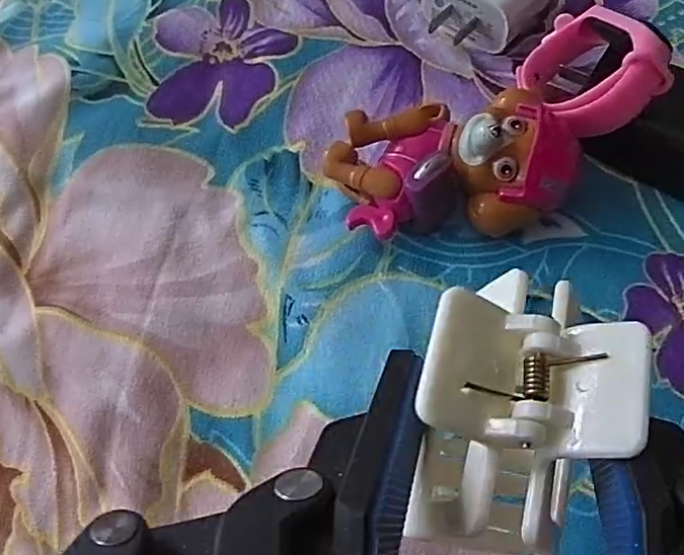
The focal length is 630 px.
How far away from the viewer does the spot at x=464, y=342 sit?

4 inches

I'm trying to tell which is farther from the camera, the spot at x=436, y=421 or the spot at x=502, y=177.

the spot at x=502, y=177

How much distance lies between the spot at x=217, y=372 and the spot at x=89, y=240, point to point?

3 inches

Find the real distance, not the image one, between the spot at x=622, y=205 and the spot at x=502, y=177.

2 inches

